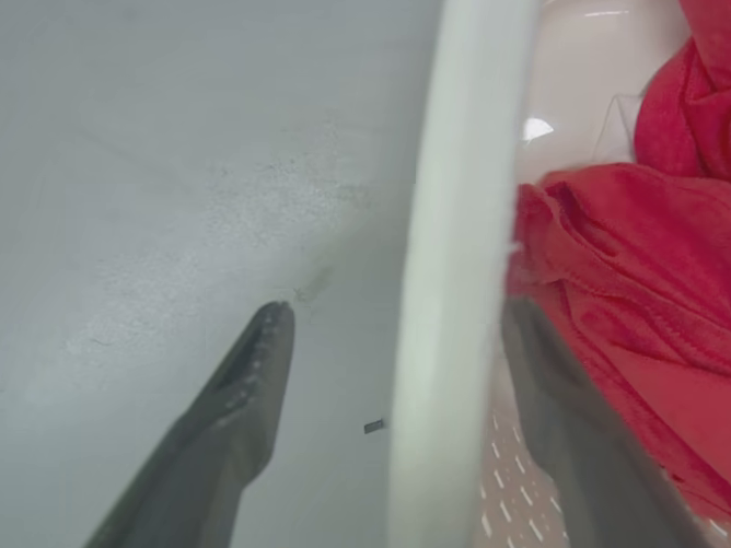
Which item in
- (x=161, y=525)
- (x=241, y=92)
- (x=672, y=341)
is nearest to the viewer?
(x=161, y=525)

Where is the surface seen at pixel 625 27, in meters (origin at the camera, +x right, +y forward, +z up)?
(0.102, 0.202, 0.097)

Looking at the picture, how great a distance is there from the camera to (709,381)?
169 mm

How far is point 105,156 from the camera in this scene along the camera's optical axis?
0.807 feet

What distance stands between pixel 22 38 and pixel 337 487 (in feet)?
0.813

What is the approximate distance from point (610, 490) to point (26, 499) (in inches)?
12.23

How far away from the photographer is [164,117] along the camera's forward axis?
24.0cm

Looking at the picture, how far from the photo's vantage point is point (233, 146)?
9.32 inches

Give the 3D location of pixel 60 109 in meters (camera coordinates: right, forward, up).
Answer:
(-0.133, 0.245, 0.072)

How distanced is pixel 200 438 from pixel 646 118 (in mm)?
196

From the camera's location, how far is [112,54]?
0.783 ft

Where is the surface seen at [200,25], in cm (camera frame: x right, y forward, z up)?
(-6.9, 23.3, 10.5)

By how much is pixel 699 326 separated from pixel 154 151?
0.226 meters

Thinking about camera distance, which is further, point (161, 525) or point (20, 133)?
point (20, 133)

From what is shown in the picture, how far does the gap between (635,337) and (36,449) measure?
0.922 feet

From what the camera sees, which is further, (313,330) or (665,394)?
(313,330)

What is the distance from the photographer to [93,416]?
26.7 centimetres

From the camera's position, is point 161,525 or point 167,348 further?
point 167,348

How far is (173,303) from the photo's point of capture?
9.89 inches

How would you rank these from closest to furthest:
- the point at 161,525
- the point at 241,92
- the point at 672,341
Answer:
the point at 161,525 < the point at 672,341 < the point at 241,92

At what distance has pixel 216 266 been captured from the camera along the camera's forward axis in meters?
0.245

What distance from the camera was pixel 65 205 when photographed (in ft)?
0.827

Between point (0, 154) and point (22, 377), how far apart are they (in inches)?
4.14
